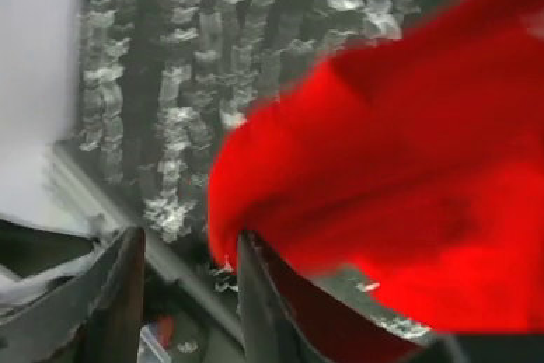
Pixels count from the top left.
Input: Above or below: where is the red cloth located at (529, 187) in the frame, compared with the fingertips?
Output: above
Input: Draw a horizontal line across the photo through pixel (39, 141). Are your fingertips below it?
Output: yes
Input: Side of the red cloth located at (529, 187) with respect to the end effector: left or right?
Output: right
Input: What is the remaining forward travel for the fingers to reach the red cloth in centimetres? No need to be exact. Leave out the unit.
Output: 6
